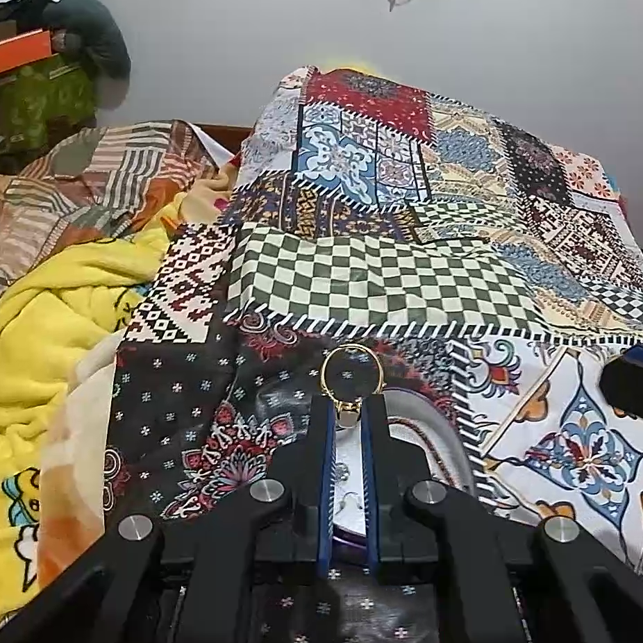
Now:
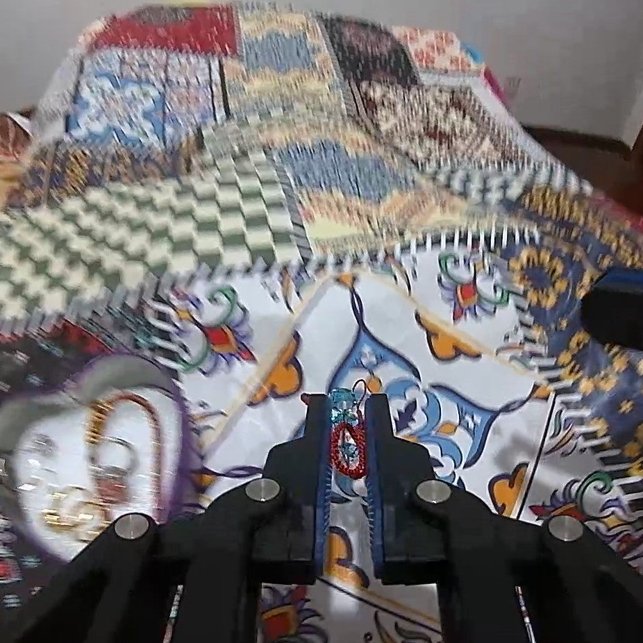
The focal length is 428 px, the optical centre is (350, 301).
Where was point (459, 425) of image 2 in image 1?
[623, 457]
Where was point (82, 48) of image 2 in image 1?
[297, 94]
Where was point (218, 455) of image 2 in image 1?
[498, 449]
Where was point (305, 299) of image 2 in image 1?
[553, 360]
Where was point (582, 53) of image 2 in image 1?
out of view
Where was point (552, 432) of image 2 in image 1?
out of view
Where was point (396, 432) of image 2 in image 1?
[592, 454]
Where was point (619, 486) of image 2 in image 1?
out of view
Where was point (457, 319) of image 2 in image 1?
hidden
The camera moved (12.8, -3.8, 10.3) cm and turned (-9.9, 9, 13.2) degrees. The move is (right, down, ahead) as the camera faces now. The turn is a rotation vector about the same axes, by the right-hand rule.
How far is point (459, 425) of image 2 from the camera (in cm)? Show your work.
Match in image 1: (623, 457)
Lens distortion: too large to triangulate
Estimated depth ≈ 20.6 cm
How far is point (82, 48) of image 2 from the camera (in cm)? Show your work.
Match in image 1: (297, 94)
Lens distortion: too large to triangulate
Estimated depth ≈ 47.7 cm
